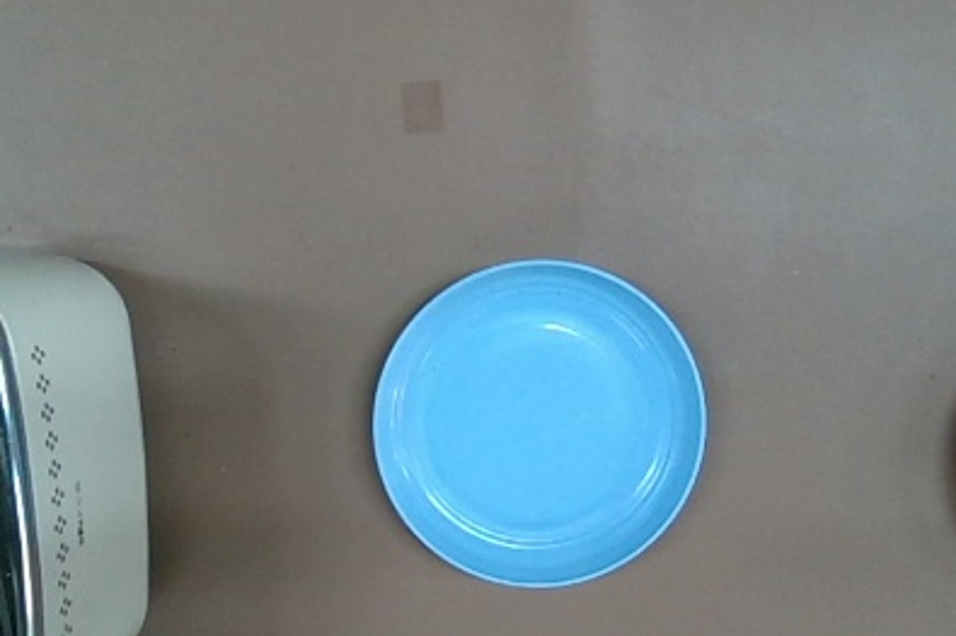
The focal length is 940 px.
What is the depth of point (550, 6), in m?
0.549
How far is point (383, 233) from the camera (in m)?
0.563
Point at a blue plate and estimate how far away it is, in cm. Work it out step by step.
Location: (538, 424)
Endpoints: (371, 423), (707, 423)
Size in the image = 707 - 371 = 336 px
Real size ~ 20.1 cm
Depth = focal length * real size / size in the image = 940 * 20.1 / 336 = 56.2 cm
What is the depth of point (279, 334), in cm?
56.9
